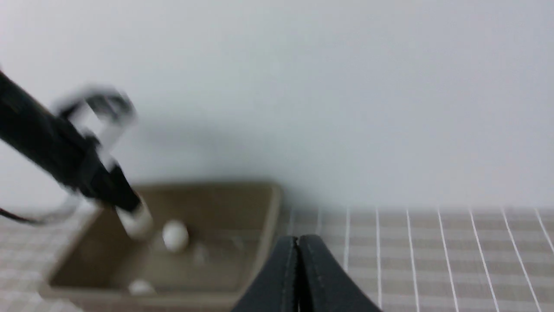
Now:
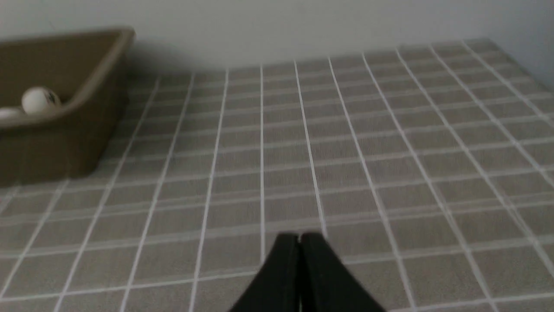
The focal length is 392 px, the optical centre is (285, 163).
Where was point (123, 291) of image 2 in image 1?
out of view
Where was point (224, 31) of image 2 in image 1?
[350, 182]
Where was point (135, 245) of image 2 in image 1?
out of view
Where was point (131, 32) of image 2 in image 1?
[280, 187]
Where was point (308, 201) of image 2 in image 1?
out of view
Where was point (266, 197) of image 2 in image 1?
out of view
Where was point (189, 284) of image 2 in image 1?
out of view
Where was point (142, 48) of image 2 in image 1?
[284, 187]
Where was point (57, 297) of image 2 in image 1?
out of view
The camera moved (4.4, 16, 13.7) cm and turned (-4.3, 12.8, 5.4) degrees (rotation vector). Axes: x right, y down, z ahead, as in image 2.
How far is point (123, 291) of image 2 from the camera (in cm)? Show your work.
Same point in image 1: out of view, so can't triangulate
Depth by eye ≈ 28.9 cm
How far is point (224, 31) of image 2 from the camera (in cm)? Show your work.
Same point in image 1: (350, 182)
Lens distortion: small
With the camera's turn undone = (350, 182) rotated by (4.3, -12.8, -5.4) degrees = (262, 150)
Parallax in y = 150 - 31 = 119 px
Pixels from centre = 150 - 163 = -13 px
Depth = (focal length * move down - pixels from centre * move ahead) / parallax = (392 * 16 - (-13) * 13.7) / 119 = (6272 - (-178.1)) / 119 = 6450.1 / 119 = 54.2 cm
